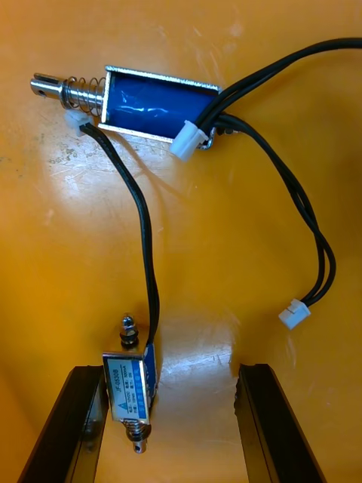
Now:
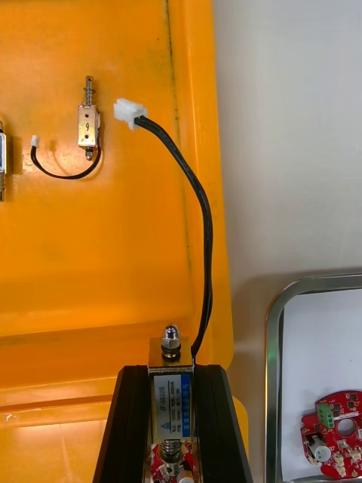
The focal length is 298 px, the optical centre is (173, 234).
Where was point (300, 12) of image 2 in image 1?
out of view
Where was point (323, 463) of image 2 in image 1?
out of view
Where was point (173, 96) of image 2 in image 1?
out of view
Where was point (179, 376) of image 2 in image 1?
moved
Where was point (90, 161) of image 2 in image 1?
out of view
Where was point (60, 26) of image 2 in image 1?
out of view
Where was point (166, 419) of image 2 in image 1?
moved
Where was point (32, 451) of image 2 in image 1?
out of view
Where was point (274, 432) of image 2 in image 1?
out of view
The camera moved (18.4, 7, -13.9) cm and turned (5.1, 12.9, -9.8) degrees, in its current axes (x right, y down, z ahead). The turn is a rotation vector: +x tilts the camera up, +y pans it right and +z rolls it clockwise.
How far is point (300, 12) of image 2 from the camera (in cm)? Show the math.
Same point in image 1: out of view, so can't triangulate
Estimated depth: about 22.7 cm
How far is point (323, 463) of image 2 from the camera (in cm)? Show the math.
Same point in image 1: out of view, so can't triangulate
Estimated depth: about 29.0 cm
